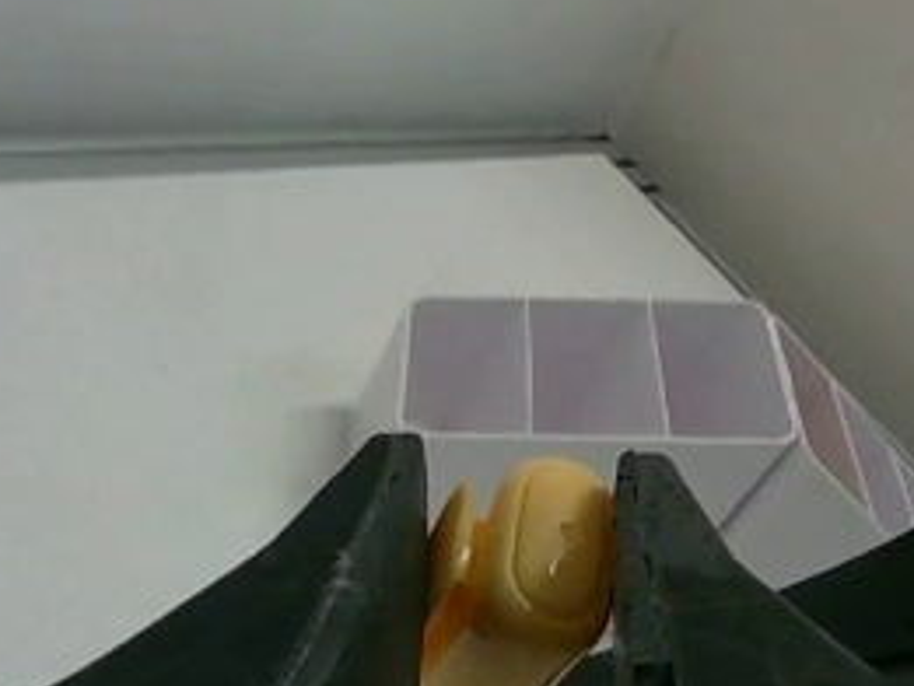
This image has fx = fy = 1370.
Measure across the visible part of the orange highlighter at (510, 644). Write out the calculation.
True size ≈ 1.6 cm
Edge pixels: (427, 637), (587, 651)
Apparent size = sqrt((587 - 427)^2 + (651 - 637)^2) = 161 px
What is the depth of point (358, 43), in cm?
83.4
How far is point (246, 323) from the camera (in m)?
0.616
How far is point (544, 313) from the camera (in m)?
0.584
